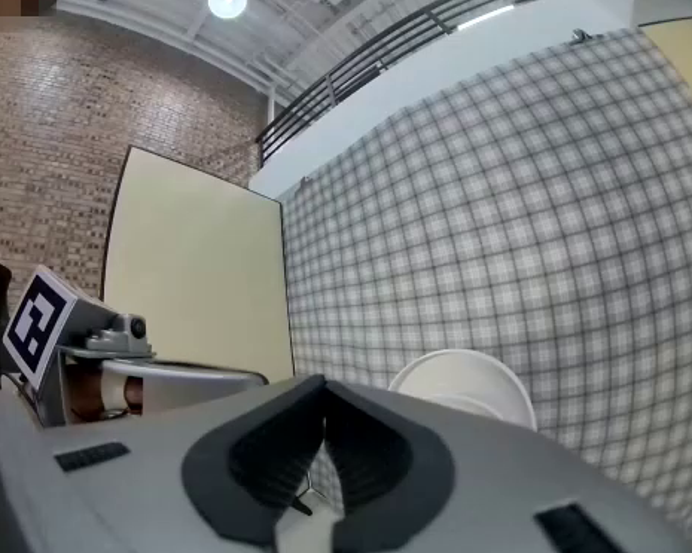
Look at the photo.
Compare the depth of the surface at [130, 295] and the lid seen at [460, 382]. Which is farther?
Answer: The surface at [130, 295]
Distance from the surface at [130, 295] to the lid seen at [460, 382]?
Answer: 102.8 centimeters
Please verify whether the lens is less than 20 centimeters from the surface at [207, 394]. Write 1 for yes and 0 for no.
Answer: 1
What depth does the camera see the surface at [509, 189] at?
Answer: 54.4 centimeters
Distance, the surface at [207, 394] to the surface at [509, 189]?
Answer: 76.1 centimeters
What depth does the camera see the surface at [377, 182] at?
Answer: 82.8 centimeters
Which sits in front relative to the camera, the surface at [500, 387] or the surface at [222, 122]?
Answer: The surface at [500, 387]
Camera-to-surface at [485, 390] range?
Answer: 38.2 centimeters
